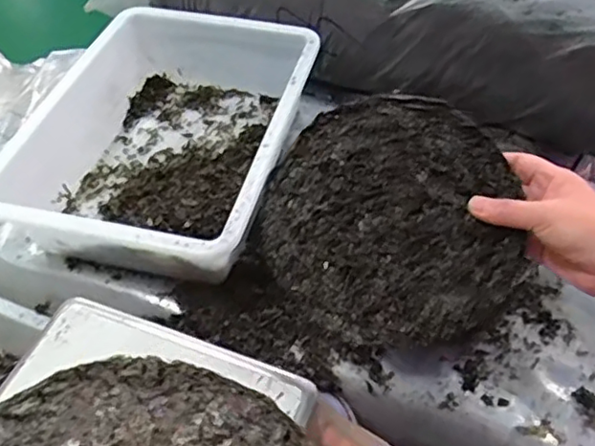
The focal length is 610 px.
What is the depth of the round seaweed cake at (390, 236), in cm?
48.4
